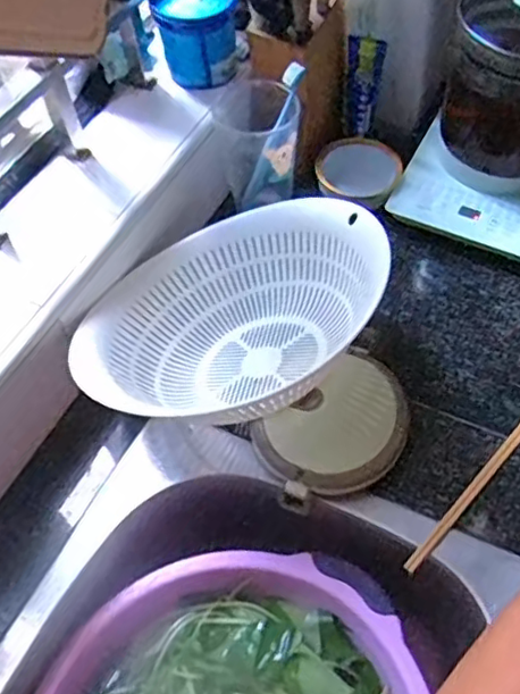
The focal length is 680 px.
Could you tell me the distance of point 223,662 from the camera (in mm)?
602

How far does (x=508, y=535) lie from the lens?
0.573 m

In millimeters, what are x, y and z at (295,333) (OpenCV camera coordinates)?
(37, -14, 667)

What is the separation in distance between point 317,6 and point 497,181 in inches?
10.85

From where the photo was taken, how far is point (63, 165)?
693 millimetres

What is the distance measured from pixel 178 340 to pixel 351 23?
1.268ft

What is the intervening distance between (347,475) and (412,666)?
16.8 centimetres

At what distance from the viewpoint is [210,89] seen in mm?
748

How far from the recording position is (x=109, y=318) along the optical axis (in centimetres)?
63.8

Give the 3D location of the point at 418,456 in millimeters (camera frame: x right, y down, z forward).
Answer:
(146, 100, 611)

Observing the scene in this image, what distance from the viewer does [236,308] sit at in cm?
68.4

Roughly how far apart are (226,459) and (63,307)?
19.8 cm

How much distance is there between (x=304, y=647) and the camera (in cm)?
60.7

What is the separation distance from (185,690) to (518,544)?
0.310m

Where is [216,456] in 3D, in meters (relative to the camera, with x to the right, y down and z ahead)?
(-0.038, 0.100, 0.633)

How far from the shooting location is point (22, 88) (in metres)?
0.624

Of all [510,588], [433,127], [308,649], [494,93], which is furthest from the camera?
[433,127]

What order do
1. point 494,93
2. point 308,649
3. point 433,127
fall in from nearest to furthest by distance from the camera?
point 308,649, point 494,93, point 433,127

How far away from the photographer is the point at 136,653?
23.97 inches

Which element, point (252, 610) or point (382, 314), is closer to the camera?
point (252, 610)

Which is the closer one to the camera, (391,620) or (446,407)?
(391,620)

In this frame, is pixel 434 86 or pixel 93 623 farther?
pixel 434 86

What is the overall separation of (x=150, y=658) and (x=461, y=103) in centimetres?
64.6
